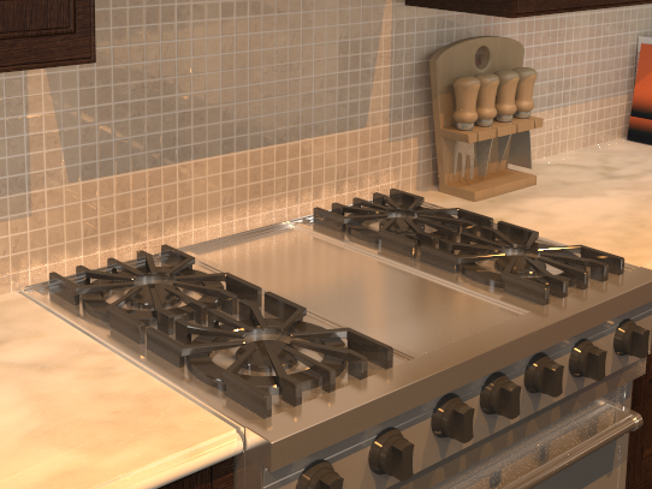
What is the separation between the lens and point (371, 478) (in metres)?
1.53

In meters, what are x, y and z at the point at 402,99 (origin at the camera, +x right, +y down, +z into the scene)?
(0.17, -0.32, 2.34)

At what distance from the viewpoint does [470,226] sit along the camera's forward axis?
2.11 meters

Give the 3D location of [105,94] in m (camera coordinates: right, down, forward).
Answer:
(-0.38, -0.26, 1.83)

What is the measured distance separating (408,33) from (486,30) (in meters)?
0.27

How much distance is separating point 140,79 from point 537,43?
1.16 m

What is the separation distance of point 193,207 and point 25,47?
0.68 meters

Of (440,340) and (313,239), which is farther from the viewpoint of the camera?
(313,239)

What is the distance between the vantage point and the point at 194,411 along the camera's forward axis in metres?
1.44

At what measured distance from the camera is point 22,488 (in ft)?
4.14

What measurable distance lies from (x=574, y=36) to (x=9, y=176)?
1.57 metres

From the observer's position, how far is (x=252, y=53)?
2.02 m

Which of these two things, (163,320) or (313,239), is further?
(313,239)

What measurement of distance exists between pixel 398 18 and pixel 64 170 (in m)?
0.84

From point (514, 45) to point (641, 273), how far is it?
0.75m

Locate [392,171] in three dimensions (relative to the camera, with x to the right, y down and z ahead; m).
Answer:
(0.15, -0.16, 2.38)

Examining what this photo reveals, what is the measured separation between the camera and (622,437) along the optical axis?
2.05 metres

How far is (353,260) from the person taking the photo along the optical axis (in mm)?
1991

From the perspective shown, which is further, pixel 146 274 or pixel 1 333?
pixel 146 274

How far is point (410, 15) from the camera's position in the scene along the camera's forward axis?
2.29m

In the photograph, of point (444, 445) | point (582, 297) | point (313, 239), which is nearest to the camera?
point (444, 445)

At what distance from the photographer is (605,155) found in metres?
2.78

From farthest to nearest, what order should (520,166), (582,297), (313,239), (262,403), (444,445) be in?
(520,166), (313,239), (582,297), (444,445), (262,403)
